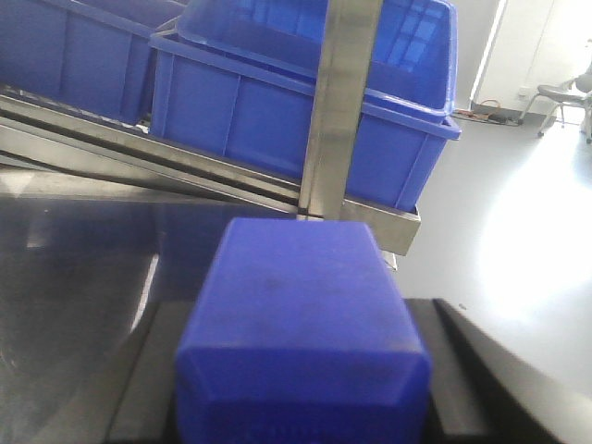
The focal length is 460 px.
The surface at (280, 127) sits 701mm from the camera.
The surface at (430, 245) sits 2099mm from the camera.
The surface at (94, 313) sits 433mm from the camera.
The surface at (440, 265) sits 1959mm from the camera.
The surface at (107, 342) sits 403mm from the camera.
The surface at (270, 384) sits 70mm from the camera.
